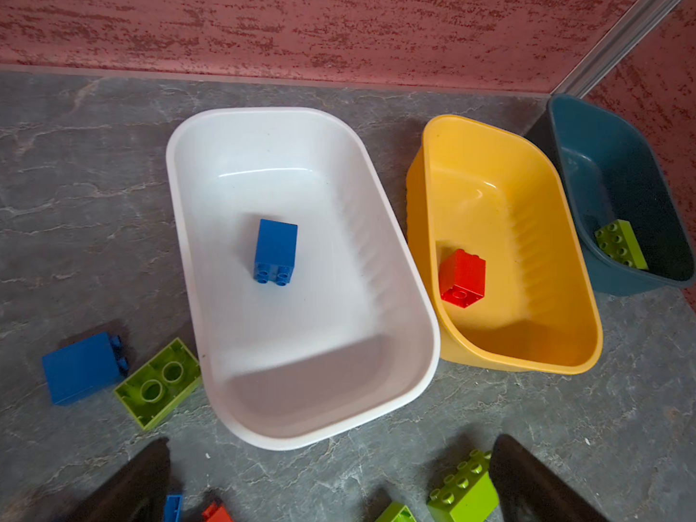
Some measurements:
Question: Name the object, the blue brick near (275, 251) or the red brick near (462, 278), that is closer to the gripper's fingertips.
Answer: The blue brick.

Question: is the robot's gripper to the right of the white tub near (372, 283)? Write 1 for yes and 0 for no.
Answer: 0

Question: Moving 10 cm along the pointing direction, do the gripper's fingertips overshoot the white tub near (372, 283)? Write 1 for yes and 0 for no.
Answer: 0

